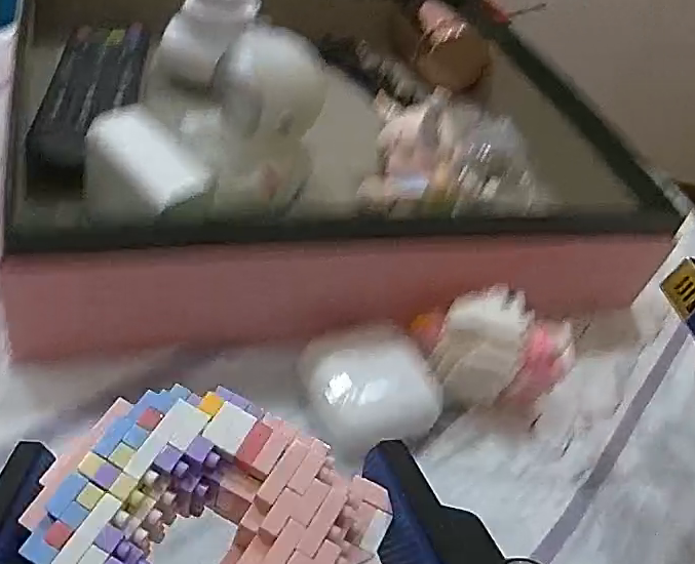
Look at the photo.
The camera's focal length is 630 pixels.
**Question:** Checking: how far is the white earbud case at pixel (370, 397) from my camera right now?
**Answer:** 19.6cm

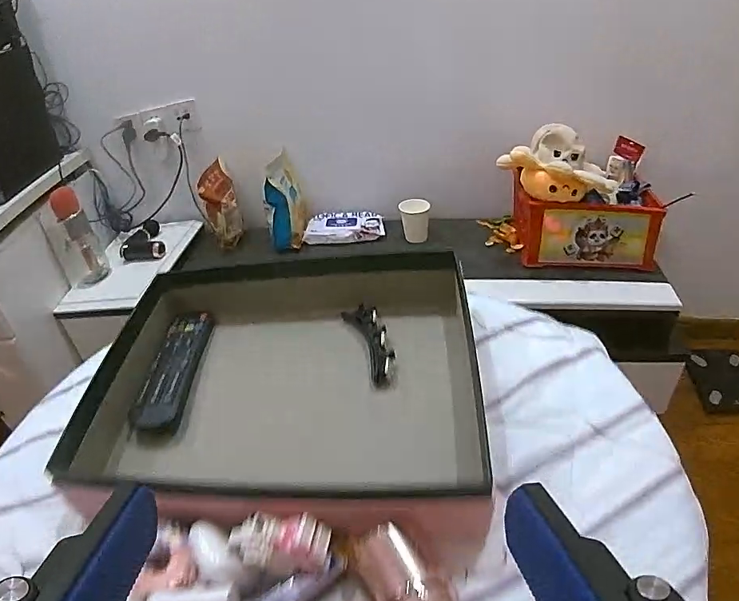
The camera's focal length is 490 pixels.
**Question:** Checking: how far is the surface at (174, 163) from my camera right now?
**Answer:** 121.9cm

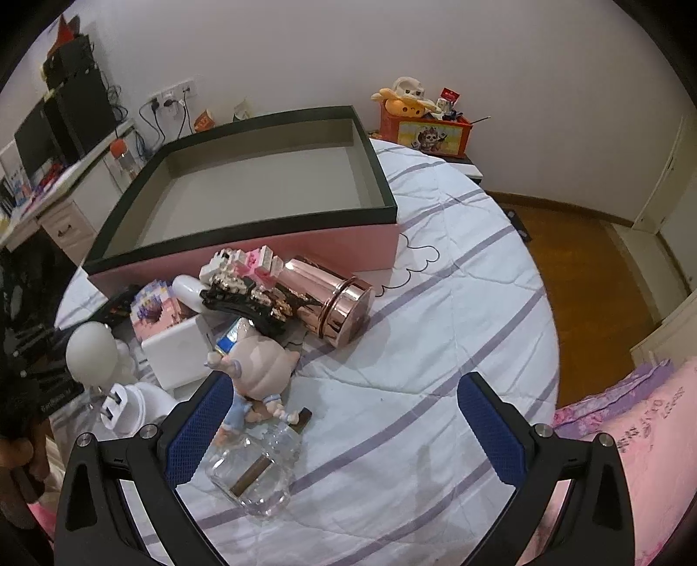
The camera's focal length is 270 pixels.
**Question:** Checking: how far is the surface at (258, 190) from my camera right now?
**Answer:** 27.2cm

